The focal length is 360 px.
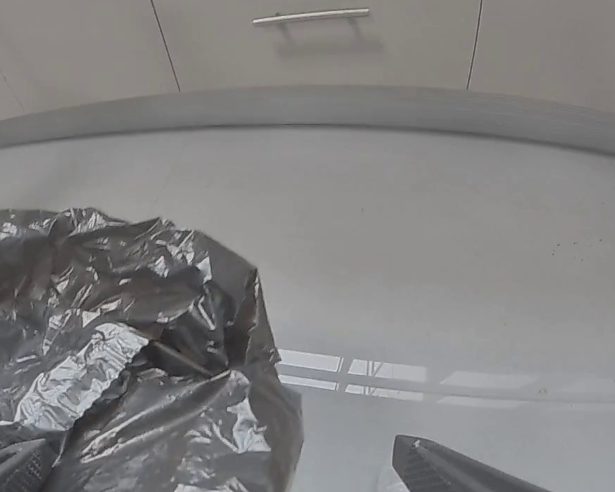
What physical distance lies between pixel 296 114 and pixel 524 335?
0.495 m

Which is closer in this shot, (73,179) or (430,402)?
(430,402)

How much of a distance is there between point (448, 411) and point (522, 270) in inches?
8.45

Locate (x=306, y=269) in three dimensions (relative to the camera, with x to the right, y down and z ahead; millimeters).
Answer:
(0, 29, 460)

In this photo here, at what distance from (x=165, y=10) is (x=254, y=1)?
0.443ft

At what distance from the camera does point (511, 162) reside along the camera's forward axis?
58.8 centimetres

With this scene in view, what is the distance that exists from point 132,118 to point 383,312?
2.012 feet

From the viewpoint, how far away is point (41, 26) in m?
0.452

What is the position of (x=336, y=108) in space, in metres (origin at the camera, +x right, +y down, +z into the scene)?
(0.056, -0.238, 0.629)

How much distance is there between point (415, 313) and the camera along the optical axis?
0.418m

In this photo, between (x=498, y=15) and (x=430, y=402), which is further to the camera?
(x=498, y=15)

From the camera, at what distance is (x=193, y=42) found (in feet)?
1.620

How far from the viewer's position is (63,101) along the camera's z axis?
1.897 ft

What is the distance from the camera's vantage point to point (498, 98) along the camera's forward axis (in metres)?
0.549

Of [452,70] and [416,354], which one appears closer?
[416,354]

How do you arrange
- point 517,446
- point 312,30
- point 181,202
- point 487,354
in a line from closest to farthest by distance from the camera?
1. point 517,446
2. point 487,354
3. point 312,30
4. point 181,202

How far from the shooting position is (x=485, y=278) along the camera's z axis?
1.457 feet

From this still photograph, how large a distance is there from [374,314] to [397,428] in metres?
0.129

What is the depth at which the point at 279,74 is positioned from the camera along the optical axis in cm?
53.4

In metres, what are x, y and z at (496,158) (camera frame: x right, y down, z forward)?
(0.322, -0.145, 0.595)

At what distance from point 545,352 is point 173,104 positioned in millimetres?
693

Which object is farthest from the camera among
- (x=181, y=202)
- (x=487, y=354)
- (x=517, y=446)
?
(x=181, y=202)

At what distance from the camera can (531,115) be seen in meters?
0.575
